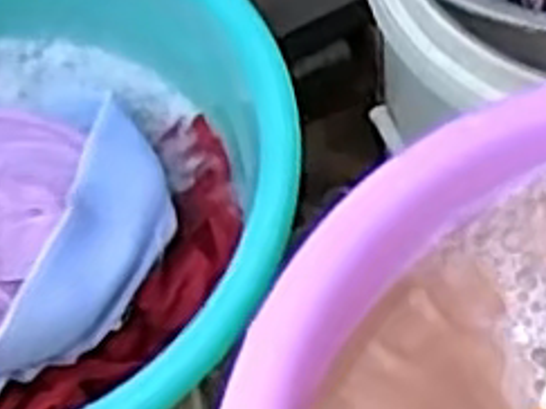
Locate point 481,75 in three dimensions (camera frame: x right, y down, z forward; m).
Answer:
(0.117, -0.072, 0.756)

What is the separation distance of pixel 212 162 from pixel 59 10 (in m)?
0.133

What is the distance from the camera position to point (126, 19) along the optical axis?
81.2 centimetres

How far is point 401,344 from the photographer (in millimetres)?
484

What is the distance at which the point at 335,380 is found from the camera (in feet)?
1.547

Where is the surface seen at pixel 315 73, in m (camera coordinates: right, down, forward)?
(0.035, -0.108, 1.115)

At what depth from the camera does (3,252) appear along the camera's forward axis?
69.1 centimetres

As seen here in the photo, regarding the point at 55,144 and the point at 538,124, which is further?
the point at 55,144

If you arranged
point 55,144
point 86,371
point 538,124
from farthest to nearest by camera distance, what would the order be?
point 55,144
point 86,371
point 538,124

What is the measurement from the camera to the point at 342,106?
113.5 cm

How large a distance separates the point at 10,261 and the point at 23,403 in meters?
0.070

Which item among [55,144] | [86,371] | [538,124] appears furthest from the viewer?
[55,144]

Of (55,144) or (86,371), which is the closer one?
(86,371)

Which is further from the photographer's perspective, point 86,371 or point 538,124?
point 86,371

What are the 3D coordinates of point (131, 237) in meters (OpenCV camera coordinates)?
(-0.072, 0.016, 0.704)

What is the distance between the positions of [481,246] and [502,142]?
40 mm

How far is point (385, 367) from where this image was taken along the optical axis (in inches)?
18.84

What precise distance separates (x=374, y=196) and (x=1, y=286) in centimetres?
26.1

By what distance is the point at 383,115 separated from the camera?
96.6 cm

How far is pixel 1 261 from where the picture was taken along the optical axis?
0.689 meters

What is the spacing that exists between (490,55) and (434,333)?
0.928 ft

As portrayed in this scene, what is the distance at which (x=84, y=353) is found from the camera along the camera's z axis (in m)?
0.686

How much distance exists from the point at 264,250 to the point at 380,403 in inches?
8.48
